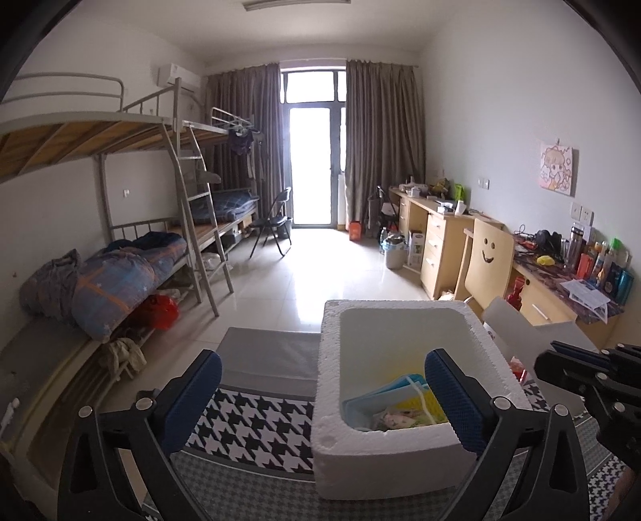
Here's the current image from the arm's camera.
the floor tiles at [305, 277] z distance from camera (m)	2.38
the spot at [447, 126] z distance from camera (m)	2.27
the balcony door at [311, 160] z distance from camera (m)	3.45
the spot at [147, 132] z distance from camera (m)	1.26
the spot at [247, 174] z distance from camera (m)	3.11
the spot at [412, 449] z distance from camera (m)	0.12
